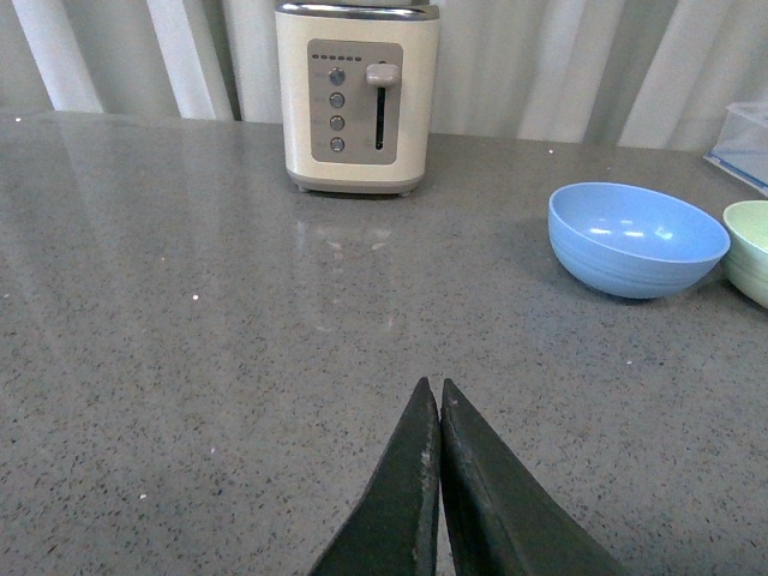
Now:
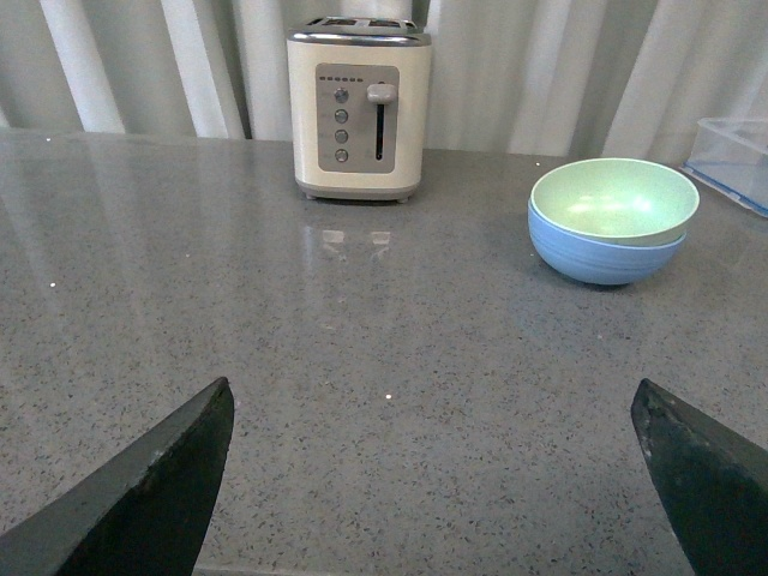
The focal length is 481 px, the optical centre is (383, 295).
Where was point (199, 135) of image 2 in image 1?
[183, 115]
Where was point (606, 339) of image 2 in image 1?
[637, 365]
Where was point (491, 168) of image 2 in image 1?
[499, 155]
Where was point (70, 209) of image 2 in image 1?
[35, 201]
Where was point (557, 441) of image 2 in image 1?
[587, 500]
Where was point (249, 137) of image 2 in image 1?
[237, 118]
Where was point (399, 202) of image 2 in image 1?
[400, 195]
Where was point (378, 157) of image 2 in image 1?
[378, 147]
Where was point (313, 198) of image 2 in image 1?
[306, 191]
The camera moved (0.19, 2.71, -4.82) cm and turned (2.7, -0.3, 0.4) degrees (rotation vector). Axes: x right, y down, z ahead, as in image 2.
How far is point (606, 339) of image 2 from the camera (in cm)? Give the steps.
Match in image 1: (637, 365)
Lens distortion: small
Corrected for the turn = (637, 365) rotated by (-2.7, 0.3, -0.4) degrees = (643, 387)
Shift in y = 387 - 339 = 48 px
Pixels from centre = 387 - 295 = 92 px
Depth = (focal length × move down - pixels from centre × move ahead) / shift = (481 × 2.71 - 92 × (-4.82)) / 48 = (1303.51 - (-443.44)) / 48 = 1746.95 / 48 = 36.4 cm
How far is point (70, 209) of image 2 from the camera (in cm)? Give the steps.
Match in image 1: (35, 201)
Lens distortion: small
Corrected for the turn = (35, 201) rotated by (-2.7, 0.3, -0.4) degrees = (41, 227)
Shift in x = 41 - 70 = -29 px
Pixels from centre = 41 - 383 = -342 px
Depth = (focal length × move right - pixels from centre × move ahead) / shift = (481 × 0.19 - (-342) × (-4.82)) / (-29) = (91.39 - 1648.44) / (-29) = -1557.05 / (-29) = 53.7 cm
